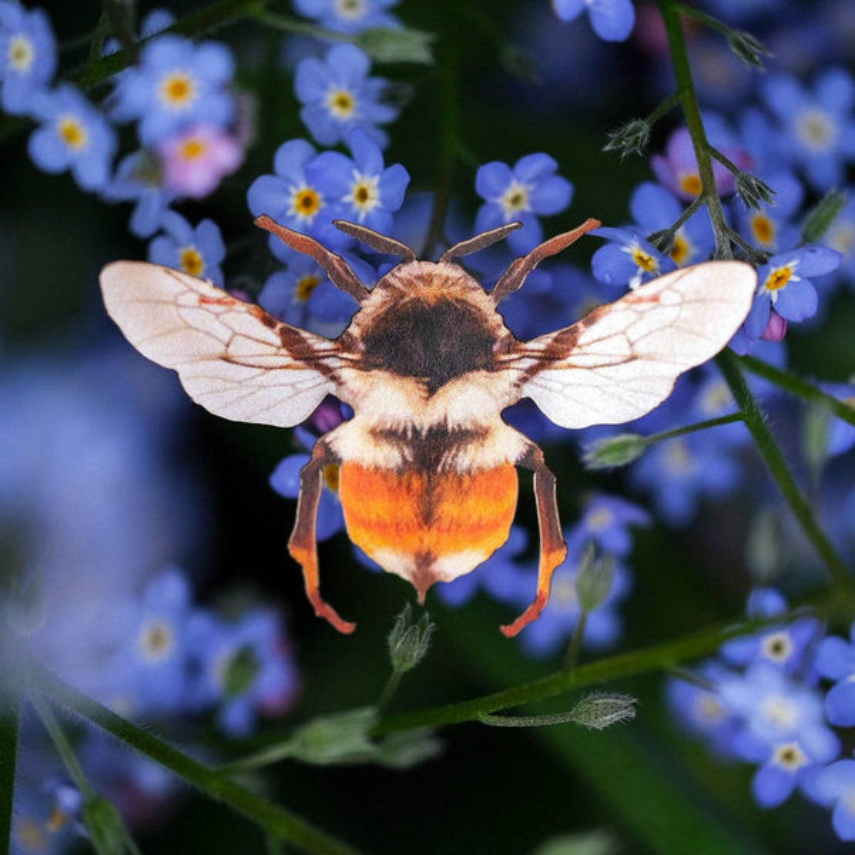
> Figure out whether the spot at pixel (x=191, y=99) or the paper cut bee specimen is nearer the camera. Tell me briefly.
That's the paper cut bee specimen.
> Find the depth of the spot at pixel (x=623, y=314). Tell me briefly.
The camera is 16.4 cm from the spot at pixel (x=623, y=314).
> Is the spot at pixel (x=468, y=436) less than 30 cm away from where the picture was taken?
Yes.
> What's the camera depth reading for the spot at pixel (x=171, y=251)? Tell me briefly.
The depth is 21.2 cm.
